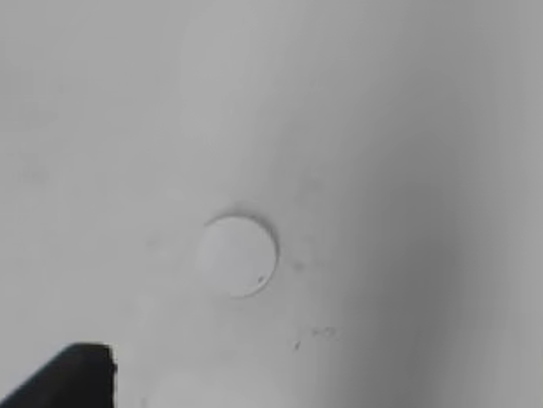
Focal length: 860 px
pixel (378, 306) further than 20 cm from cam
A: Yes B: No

A

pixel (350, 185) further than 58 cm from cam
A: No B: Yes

A

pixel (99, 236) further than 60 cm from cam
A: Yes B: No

B

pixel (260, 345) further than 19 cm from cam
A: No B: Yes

B

